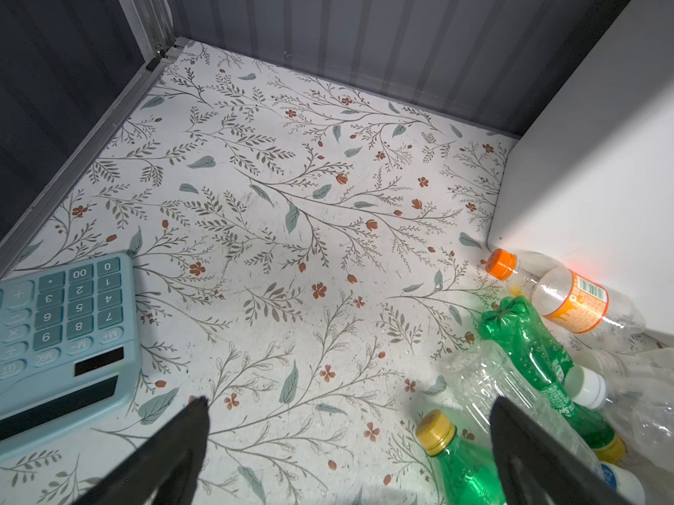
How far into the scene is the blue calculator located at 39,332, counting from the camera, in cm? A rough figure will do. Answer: around 24 centimetres
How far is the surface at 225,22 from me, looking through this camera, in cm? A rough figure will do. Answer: around 46 centimetres
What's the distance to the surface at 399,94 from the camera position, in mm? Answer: around 494 millimetres
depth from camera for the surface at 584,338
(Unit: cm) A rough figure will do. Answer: around 33 centimetres
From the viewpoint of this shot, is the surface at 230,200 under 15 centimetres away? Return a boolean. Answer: false
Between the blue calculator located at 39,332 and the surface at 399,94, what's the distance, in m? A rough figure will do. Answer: around 0.54 metres
